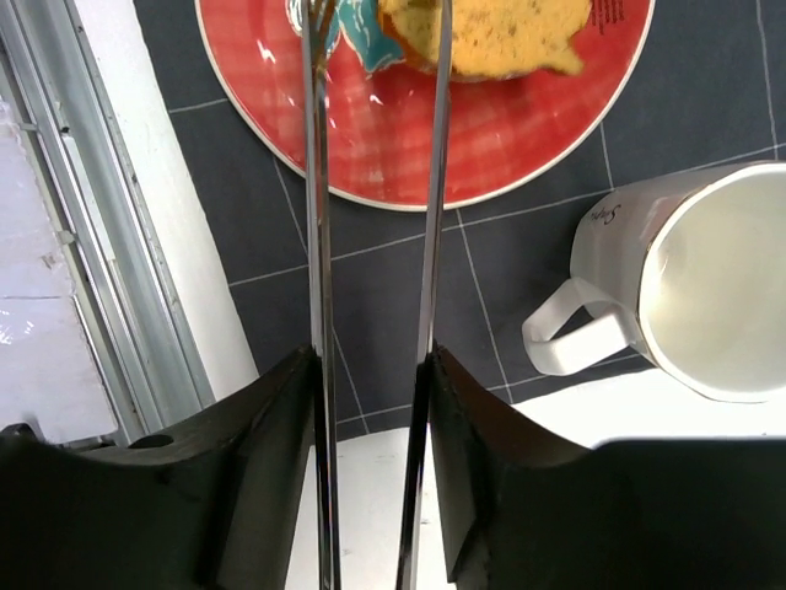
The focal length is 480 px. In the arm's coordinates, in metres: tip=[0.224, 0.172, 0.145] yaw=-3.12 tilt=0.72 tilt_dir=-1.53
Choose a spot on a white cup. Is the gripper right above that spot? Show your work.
White cup: pixel (678, 258)
Where the gripper would land: (385, 293)
Gap right in the picture ≈ 0.150 m
Gap up in the picture ≈ 0.024 m
Picture right, in the arm's axes = (cos(yaw), sin(yaw)) = (cos(-3.12), sin(-3.12)) = (-1.000, -0.022)
Picture up, in the arm's axes = (-sin(yaw), cos(yaw)) = (0.022, -1.000)
Move = gap right · picture right + gap up · picture up = 0.150 · (-1.000, -0.022) + 0.024 · (0.022, -1.000) = (-0.149, -0.027) m
Goal = tip + move = (0.224, 0.172) + (-0.149, -0.027) = (0.075, 0.145) m
Length of the move = √((-0.149)² + (-0.027)²) = 0.151 m
Lined up (within 0.02 m)? 0.151 ≥ 0.02, so no
